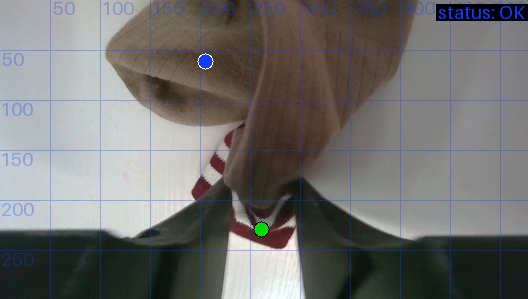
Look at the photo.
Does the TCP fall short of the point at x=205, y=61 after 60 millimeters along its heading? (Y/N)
N
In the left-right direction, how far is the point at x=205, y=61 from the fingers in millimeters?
left by 28
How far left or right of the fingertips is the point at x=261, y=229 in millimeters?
left by 1
